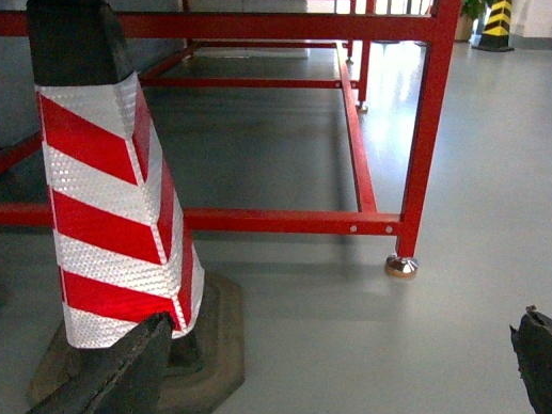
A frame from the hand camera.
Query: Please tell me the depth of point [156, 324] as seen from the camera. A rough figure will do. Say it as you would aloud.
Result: ninety-seven millimetres
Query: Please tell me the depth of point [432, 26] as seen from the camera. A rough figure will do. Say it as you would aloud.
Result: seven hundred forty-two millimetres
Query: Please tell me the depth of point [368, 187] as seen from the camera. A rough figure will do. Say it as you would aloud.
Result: one thousand one hundred twenty-one millimetres
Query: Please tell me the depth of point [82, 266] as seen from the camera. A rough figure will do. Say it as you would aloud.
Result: six hundred sixty-three millimetres
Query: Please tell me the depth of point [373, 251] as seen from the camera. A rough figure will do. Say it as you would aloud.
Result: one thousand one hundred eight millimetres
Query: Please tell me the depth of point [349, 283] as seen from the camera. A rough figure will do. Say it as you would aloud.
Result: nine hundred ninety-eight millimetres
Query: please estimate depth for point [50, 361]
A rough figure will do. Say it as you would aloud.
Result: seven hundred eighty-five millimetres
